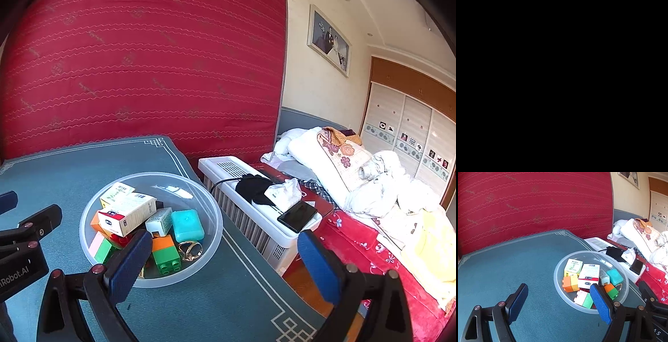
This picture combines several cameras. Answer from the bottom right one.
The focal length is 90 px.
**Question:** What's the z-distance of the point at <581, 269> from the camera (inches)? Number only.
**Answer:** 9.1

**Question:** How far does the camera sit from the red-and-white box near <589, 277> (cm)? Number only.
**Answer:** 19.7

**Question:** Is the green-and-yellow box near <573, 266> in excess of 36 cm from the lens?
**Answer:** Nope

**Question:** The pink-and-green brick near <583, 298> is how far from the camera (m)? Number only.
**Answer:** 0.179

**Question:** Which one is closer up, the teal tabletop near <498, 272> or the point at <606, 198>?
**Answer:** teal tabletop near <498, 272>

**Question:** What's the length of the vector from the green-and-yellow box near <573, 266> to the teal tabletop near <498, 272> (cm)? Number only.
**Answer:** 27.4

